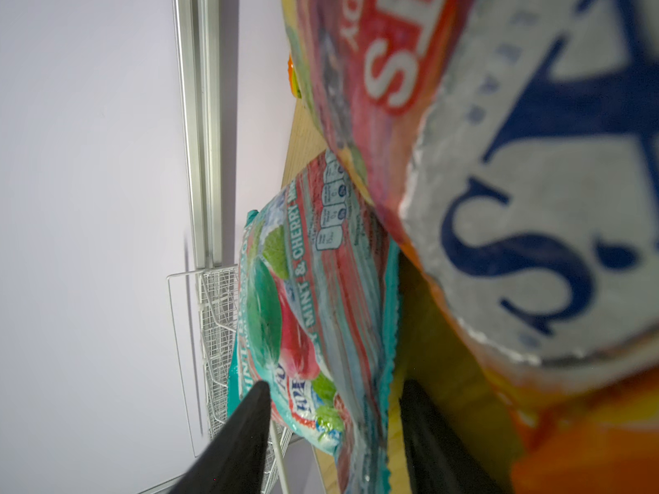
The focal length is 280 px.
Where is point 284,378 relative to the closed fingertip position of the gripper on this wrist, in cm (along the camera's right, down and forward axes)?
(-2.1, 0.7, 3.0)

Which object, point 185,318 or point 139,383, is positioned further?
point 139,383

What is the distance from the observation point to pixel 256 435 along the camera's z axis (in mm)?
79

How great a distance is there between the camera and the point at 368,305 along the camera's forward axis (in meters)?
0.09

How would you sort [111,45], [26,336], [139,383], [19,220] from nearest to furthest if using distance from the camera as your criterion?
[111,45] < [19,220] < [26,336] < [139,383]

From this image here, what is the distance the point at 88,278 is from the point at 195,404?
370 mm

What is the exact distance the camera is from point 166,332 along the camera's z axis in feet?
1.37

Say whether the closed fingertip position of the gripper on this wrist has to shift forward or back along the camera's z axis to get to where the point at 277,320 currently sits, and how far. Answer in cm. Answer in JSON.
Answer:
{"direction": "forward", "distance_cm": 2.9}

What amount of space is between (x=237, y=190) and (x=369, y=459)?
0.972 ft

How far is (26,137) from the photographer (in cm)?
22.3

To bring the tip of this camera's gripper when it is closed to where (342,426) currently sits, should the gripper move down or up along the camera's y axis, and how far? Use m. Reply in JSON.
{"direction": "down", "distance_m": 0.020}

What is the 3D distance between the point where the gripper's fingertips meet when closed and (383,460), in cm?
2.3

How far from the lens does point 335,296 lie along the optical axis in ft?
0.31

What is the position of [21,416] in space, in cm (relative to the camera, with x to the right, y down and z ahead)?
(-43.3, 22.3, 40.7)

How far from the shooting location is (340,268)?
0.10m

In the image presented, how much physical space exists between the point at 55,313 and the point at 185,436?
45.2cm

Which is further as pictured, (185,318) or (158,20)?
(185,318)

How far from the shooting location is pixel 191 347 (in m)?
0.46

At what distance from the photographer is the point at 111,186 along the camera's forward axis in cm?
26.8

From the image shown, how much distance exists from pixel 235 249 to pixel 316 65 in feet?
1.07

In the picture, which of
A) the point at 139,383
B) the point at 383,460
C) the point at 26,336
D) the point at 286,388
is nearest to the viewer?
the point at 383,460

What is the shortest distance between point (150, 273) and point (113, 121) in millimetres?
169

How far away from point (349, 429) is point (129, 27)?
0.933 feet

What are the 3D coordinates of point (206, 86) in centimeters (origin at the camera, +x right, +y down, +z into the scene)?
(-10.3, -12.7, 23.1)

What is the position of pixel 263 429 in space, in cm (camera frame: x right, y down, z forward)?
(-2.0, 5.2, 8.7)

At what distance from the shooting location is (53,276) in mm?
300
